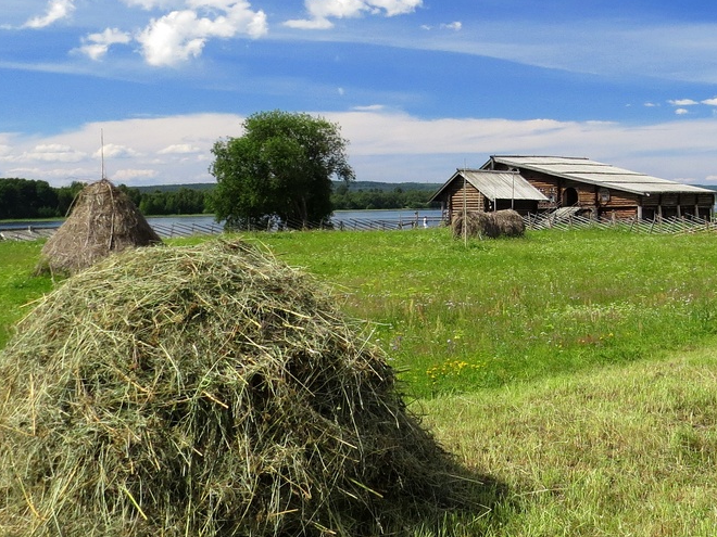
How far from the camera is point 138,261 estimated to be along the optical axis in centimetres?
644

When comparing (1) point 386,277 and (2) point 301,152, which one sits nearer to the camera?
(1) point 386,277

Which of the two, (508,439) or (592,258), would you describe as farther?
(592,258)

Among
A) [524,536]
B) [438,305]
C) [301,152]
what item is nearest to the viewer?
[524,536]

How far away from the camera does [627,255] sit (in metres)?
30.0

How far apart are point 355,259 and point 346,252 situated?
13.1ft

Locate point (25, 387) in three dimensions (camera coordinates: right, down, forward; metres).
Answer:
(-2.25, 0.81, 6.26)

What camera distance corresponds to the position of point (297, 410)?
555 centimetres

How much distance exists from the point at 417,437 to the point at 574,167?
57.9m

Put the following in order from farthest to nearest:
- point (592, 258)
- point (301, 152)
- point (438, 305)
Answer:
1. point (301, 152)
2. point (592, 258)
3. point (438, 305)

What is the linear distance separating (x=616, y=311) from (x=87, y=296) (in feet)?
40.0

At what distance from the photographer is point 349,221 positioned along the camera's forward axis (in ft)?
209

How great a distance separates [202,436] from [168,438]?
0.20 m

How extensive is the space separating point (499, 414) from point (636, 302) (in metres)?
9.80

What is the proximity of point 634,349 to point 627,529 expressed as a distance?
7.83 metres

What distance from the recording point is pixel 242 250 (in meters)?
6.56

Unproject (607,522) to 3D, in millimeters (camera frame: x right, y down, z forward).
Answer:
(1826, 1871, 5896)

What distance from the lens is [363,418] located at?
5.82m

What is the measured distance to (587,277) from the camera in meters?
22.5

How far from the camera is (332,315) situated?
618 centimetres

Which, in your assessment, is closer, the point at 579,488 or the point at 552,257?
the point at 579,488

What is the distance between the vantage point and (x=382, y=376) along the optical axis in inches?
238

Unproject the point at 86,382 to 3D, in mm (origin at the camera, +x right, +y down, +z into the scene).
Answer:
(-1734, 737, 5846)
